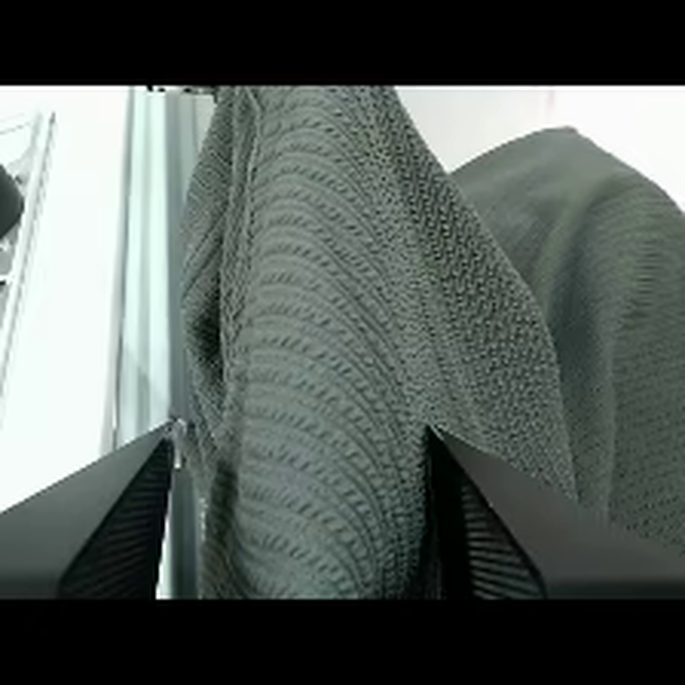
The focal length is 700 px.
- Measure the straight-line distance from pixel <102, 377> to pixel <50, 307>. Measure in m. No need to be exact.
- Looks like 0.12 m.
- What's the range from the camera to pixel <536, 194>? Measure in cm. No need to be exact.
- I'd estimate 43 cm.
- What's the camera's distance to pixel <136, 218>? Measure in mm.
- Depth: 664 mm.
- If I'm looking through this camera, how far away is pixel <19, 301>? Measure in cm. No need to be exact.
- 57 cm, roughly.
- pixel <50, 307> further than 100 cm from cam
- No
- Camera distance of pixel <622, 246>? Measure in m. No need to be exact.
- The camera is 0.38 m from pixel <622, 246>.
